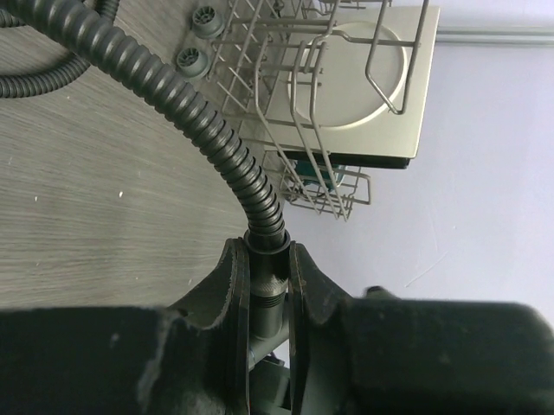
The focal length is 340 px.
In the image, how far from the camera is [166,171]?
370mm

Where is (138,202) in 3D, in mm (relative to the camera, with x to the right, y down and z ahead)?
(-139, -7, 338)

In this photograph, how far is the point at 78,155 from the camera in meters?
0.264

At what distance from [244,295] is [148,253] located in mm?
303

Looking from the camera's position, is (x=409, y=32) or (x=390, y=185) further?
(x=390, y=185)

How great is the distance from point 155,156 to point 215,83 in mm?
141

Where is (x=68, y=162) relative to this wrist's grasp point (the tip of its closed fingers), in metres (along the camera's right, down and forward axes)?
(-0.156, -0.054, 0.108)

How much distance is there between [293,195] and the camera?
0.755 metres

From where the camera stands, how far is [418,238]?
0.750 metres

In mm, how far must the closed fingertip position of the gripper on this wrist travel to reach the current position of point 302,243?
667

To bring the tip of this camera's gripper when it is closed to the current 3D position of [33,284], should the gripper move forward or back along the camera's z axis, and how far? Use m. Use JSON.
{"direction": "forward", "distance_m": 0.098}

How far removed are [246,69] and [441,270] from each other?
1.886 ft

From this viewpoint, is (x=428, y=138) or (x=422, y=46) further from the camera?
(x=428, y=138)

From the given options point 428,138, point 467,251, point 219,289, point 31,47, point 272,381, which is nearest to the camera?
point 219,289

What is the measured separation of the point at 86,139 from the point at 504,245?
771 millimetres

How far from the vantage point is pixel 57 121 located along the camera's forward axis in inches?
9.56

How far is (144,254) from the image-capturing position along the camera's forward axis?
0.360m

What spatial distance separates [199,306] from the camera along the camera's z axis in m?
0.079

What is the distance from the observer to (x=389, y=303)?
1.35 inches

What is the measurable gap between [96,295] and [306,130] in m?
0.289

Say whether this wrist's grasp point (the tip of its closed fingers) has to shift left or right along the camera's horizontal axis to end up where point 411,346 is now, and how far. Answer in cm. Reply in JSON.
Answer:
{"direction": "right", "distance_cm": 1.6}

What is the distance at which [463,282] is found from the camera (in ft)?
2.346

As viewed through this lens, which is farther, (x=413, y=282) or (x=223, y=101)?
(x=413, y=282)

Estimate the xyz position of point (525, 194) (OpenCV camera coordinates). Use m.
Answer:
(0.516, -0.030, 0.702)

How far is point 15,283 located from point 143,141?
16.0 centimetres

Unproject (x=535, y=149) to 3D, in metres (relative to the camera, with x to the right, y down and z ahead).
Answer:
(0.542, -0.127, 0.706)

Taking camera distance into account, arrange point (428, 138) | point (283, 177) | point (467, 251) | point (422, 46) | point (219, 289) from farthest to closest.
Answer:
1. point (428, 138)
2. point (467, 251)
3. point (283, 177)
4. point (422, 46)
5. point (219, 289)
